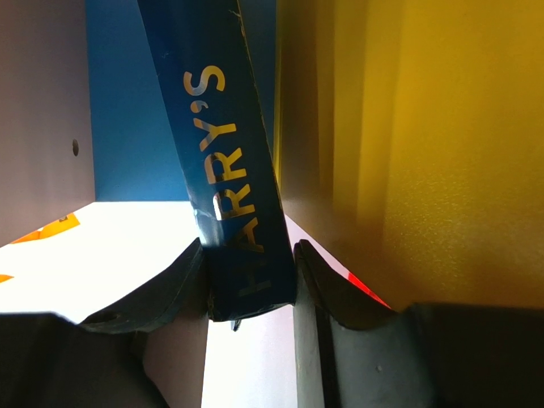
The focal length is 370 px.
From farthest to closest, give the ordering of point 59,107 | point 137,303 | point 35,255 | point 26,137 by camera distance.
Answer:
point 35,255 → point 59,107 → point 26,137 → point 137,303

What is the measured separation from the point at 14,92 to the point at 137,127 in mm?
87

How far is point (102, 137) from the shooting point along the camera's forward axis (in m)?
0.225

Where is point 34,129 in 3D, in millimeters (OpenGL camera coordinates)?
(-107, 34, -157)

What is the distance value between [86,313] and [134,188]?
55.4cm

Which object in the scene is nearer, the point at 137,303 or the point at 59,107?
the point at 137,303

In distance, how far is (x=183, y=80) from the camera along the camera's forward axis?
110 millimetres

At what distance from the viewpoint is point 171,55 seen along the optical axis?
0.108 metres

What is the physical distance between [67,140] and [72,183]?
0.024 meters

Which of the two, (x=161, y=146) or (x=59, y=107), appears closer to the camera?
(x=59, y=107)

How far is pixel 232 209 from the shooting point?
118 mm

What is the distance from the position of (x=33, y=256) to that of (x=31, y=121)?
1.964 feet

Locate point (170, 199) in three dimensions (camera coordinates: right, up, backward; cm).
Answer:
(-6.8, 0.3, -24.1)

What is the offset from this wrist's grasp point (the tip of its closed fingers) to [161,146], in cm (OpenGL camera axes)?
(-6.2, 5.4, -8.2)

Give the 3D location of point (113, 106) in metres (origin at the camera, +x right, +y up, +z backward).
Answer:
(-0.100, 0.061, -0.222)

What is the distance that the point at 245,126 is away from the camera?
11.6cm

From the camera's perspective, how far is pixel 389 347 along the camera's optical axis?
0.148ft

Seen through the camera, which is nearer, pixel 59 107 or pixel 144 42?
pixel 59 107

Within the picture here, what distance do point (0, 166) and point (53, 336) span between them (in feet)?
0.419

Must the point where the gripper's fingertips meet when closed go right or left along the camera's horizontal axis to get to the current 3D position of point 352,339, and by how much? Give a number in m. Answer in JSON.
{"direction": "right", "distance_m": 0.021}

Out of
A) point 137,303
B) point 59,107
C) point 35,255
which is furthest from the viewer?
point 35,255

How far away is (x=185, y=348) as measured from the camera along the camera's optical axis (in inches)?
3.55

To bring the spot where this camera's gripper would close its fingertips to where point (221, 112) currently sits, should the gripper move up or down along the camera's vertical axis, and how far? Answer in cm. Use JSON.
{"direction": "up", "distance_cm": 4.5}

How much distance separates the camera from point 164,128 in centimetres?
22.9

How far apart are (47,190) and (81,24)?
10.7 cm

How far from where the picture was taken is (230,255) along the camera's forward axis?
120 millimetres

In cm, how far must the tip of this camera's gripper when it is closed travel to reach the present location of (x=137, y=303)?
7.2
